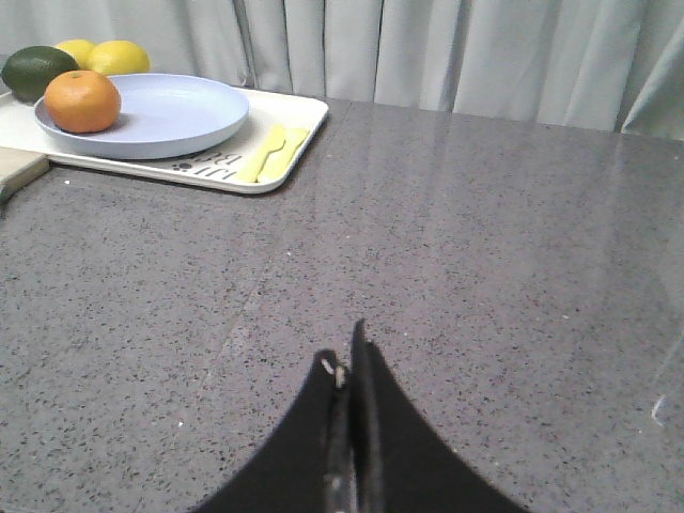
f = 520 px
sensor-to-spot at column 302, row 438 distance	7.8 cm
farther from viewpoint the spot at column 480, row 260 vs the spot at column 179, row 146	The spot at column 179, row 146
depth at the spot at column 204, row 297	37.0 cm
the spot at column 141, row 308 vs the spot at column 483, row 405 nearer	The spot at column 483, row 405
